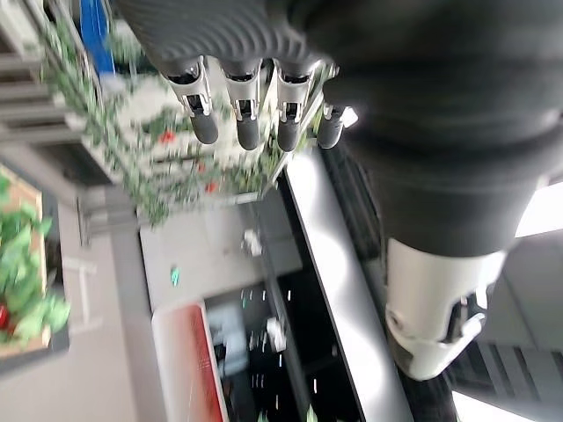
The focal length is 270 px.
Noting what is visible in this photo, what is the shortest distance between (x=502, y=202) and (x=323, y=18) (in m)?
0.07

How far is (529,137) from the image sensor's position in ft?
0.20

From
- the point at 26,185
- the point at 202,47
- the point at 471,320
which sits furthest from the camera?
the point at 26,185

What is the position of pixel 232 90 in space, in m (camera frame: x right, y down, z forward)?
(-0.028, -0.069, 0.140)

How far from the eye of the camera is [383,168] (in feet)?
0.25

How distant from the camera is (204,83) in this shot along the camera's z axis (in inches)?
4.84

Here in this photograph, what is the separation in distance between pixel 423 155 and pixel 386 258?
4.8 centimetres

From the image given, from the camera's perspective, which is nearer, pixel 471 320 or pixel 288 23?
pixel 288 23

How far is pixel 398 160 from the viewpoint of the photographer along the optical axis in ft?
0.23

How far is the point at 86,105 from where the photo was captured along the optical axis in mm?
946

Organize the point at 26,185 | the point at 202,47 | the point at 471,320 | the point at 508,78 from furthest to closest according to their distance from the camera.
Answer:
the point at 26,185 → the point at 471,320 → the point at 202,47 → the point at 508,78

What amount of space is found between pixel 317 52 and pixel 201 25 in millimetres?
29

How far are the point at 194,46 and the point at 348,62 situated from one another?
41mm

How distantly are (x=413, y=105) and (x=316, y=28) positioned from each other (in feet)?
0.09

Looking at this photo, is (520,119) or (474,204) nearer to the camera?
(520,119)

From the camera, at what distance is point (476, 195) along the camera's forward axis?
0.08 meters

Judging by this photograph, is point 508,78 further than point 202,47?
No

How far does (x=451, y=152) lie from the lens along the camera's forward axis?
0.214 feet

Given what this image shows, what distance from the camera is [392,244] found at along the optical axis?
0.10 meters

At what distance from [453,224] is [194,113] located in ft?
0.43

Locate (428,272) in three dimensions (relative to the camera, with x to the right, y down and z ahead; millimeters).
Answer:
(46, 15, 91)

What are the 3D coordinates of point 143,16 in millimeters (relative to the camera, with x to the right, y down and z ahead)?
(-34, -50, 65)

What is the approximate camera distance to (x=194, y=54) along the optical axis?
77 mm
